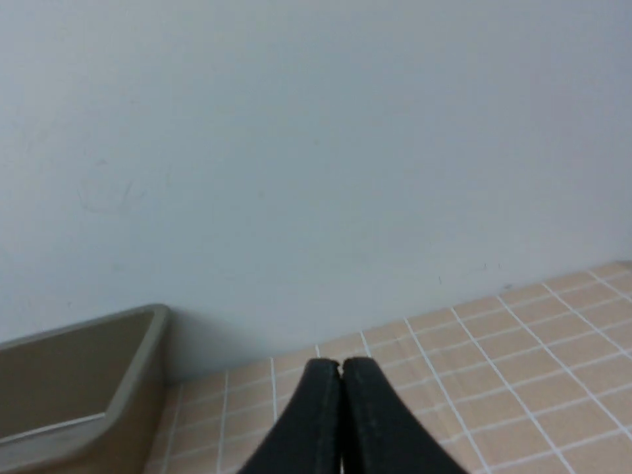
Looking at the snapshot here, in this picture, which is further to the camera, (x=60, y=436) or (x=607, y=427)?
(x=60, y=436)

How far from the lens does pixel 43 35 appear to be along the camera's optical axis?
1.672 feet

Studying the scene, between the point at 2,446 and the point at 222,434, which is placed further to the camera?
the point at 2,446

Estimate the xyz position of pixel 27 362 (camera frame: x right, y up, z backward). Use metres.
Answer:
(-0.282, -0.123, -0.587)

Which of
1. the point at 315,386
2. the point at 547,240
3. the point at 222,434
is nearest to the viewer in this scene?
the point at 315,386

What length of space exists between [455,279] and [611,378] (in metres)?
0.193

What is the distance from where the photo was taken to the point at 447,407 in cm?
46.6

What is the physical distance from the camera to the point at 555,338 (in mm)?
516

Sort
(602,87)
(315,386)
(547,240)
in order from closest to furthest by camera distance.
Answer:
(315,386) < (602,87) < (547,240)

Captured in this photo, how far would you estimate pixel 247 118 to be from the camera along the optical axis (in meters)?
0.541

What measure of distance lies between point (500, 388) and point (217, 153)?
0.317m

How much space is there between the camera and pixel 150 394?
53.0 cm

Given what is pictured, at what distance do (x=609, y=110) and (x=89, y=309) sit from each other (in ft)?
1.761

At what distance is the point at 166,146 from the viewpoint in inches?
21.44

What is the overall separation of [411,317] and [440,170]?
156mm

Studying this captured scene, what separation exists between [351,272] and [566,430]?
0.834 ft

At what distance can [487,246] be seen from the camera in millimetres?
603

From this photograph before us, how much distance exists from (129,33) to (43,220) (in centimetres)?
19.0

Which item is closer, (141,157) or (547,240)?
(141,157)

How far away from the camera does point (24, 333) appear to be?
1.963ft

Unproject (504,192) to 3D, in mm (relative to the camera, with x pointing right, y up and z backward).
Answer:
(185, 44, -585)

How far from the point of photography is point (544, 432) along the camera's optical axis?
16.31 inches

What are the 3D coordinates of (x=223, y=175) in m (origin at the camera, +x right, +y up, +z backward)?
(-0.086, 0.057, -0.557)
